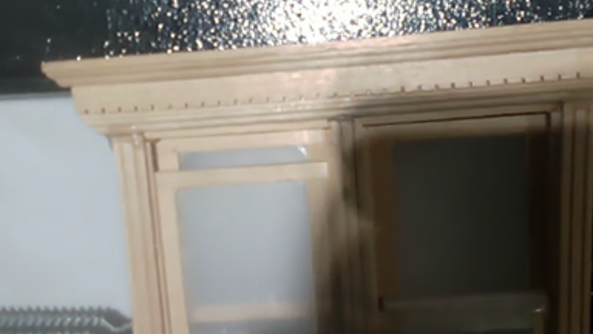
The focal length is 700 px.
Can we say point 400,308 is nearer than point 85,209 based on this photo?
Yes

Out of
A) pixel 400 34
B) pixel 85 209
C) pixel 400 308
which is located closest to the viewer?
pixel 400 34

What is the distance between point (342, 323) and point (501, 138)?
73 mm

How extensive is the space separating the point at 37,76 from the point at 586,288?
0.174 metres

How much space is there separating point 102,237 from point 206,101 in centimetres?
6.9

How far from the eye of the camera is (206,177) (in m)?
0.210

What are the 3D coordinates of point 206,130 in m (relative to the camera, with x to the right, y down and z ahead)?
(-0.026, -0.011, 0.205)

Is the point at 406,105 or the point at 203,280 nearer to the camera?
the point at 406,105

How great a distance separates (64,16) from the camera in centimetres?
21.2

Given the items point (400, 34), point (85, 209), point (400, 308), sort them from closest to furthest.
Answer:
point (400, 34), point (400, 308), point (85, 209)

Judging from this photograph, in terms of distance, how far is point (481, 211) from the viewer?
21.0 cm

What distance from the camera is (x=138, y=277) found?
0.695 feet

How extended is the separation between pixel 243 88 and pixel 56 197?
8.2 cm

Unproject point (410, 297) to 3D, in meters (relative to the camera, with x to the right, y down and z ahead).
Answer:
(0.035, 0.040, 0.210)

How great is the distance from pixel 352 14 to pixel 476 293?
0.302 feet

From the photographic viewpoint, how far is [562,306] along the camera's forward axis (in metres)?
0.199

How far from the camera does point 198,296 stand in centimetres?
21.6

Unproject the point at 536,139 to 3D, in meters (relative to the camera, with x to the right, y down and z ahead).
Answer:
(0.070, -0.008, 0.202)

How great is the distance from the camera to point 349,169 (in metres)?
0.200

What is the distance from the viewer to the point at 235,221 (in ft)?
0.698

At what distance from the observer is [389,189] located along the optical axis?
0.206 m

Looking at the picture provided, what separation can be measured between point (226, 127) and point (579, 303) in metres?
0.115

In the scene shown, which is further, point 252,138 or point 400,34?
point 252,138
